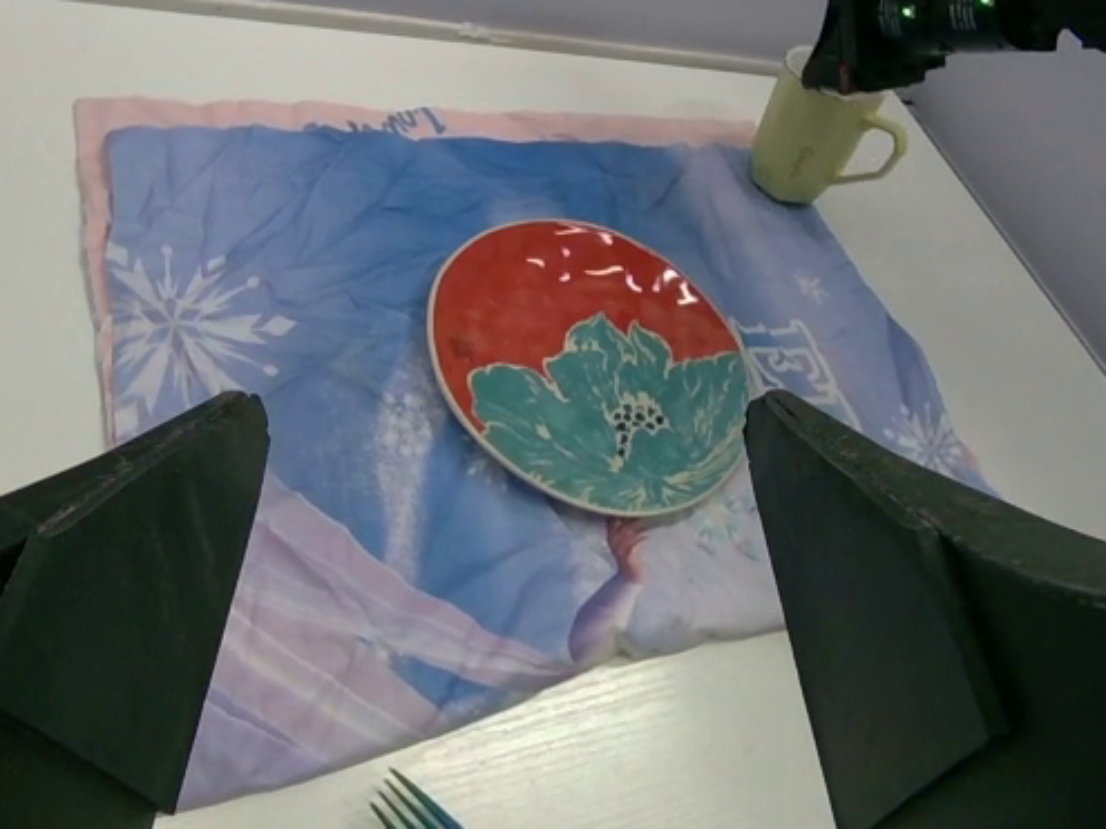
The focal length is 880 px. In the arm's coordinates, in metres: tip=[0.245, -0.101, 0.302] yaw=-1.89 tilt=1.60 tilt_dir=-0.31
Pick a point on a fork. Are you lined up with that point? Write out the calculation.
Fork: at (407, 796)
Going straight down, the gripper lands at: (287, 780)
Offset right in the picture ~ 0.052 m
Offset up in the picture ~ -0.002 m
Picture right, in the arm's axes = (cos(yaw), sin(yaw)) = (cos(-1.89), sin(-1.89)) = (-0.314, -0.949)
Picture up, in the arm's axes = (-sin(yaw), cos(yaw)) = (0.949, -0.314)
Move = offset right * picture right + offset up * picture up = 0.052 * (-0.314, -0.949) + (-0.002) * (0.949, -0.314) = (-0.018, -0.049) m
Goal = tip + move = (0.245, -0.101) + (-0.018, -0.049) = (0.227, -0.150) m
Length of the move = sqrt((-0.018)**2 + (-0.049)**2) = 0.052 m
Lined up (within 0.02 m)? 0.052 >= 0.02, so no
